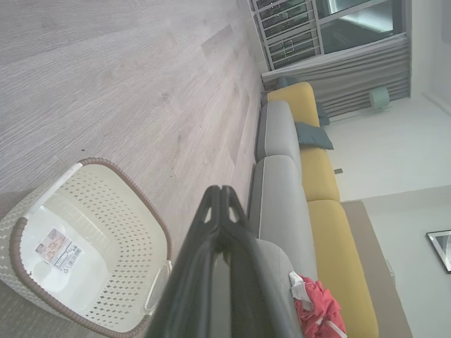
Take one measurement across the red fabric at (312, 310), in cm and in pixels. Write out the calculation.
Real span ≈ 11.8 cm
Edges: (298, 315), (338, 304)
Span in the image = √((338 - 298)² + (315 - 304)²) = 41 px
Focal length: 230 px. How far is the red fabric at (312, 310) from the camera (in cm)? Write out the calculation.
Depth = focal length × real span / span in the image = 230 × 11.8 / 41 = 66.2 cm
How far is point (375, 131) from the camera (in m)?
3.44
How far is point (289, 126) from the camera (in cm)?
242.5
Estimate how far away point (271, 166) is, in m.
1.90
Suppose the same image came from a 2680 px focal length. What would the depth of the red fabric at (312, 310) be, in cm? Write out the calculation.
Depth = focal length × real span / span in the image = 2680 × 11.8 / 41 = 771.3 cm
